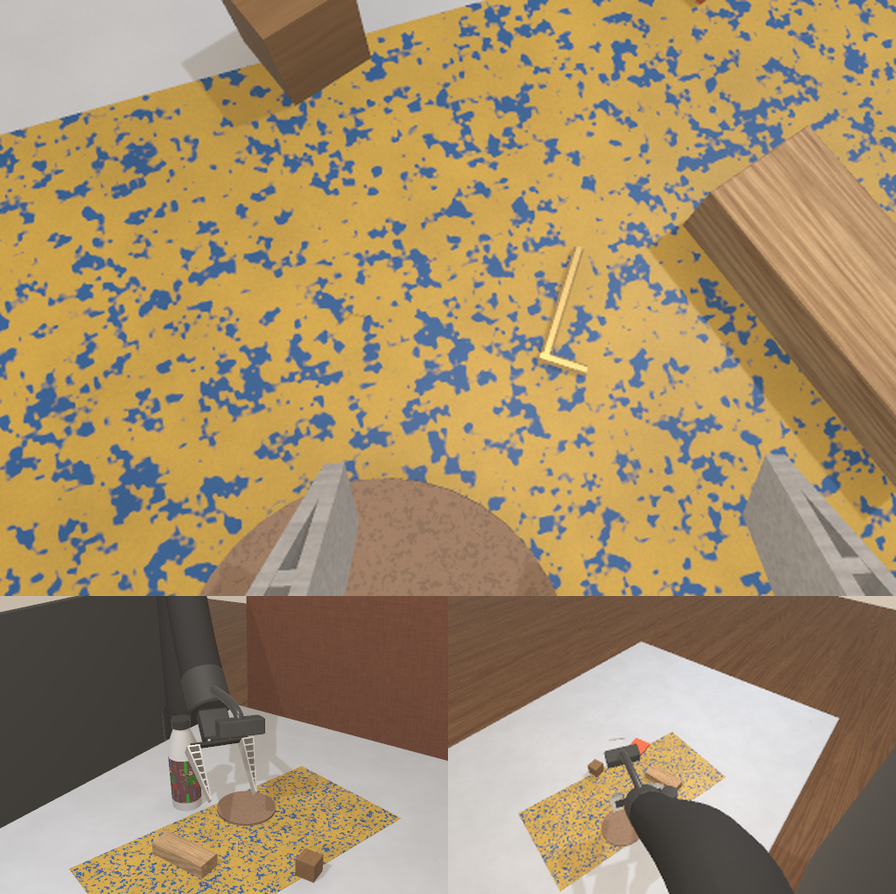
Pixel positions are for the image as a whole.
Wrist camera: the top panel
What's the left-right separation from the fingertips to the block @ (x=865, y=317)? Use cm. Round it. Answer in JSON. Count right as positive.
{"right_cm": 8}
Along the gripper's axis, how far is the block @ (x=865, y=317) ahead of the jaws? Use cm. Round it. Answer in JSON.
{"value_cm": 5}
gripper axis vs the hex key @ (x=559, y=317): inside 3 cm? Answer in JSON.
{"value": true}
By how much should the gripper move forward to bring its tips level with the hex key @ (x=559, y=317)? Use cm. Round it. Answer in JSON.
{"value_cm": 7}
